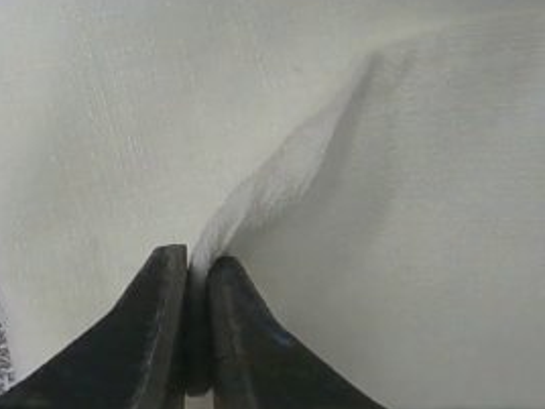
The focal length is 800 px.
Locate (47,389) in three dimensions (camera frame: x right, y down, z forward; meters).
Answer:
(-0.023, 0.019, 0.082)

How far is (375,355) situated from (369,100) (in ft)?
0.175

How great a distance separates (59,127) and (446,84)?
0.080 m

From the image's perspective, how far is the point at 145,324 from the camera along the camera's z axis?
0.104 meters

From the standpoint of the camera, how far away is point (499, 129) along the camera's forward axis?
159mm

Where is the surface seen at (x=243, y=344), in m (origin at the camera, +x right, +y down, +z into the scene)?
(-0.004, 0.017, 0.099)

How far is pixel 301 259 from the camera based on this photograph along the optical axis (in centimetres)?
17.0

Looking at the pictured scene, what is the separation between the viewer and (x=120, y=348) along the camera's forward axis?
0.095 meters

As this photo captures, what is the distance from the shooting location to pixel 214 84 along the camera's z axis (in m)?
0.164

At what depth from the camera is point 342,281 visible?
170 mm

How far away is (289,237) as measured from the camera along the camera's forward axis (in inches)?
6.66

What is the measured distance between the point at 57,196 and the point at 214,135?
0.120 feet

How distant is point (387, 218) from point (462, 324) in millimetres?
26

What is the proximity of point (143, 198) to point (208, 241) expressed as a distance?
0.061 feet

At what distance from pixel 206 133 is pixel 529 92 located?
0.211ft

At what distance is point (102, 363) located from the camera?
9.0 cm

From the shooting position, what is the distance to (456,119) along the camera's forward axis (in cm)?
16.0

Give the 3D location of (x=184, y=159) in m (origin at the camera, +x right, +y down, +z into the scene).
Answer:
(-0.019, -0.010, 0.169)
